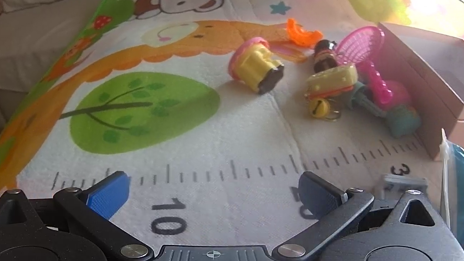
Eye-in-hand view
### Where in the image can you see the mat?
176,123

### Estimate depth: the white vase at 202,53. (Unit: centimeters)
I don't see any white vase in this image.

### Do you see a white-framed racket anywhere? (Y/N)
N.

